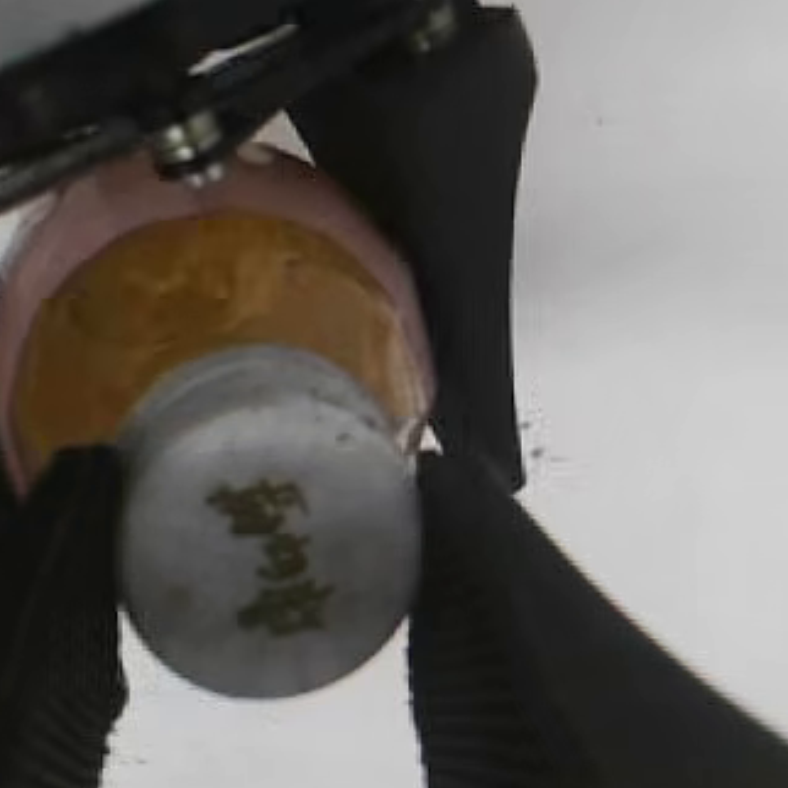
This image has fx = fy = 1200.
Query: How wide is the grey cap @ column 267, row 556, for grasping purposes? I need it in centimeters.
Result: 2.5 cm
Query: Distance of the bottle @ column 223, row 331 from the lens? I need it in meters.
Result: 0.128 m
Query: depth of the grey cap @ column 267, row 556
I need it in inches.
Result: 4.0 in
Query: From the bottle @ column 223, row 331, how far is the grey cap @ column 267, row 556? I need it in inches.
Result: 1.3 in
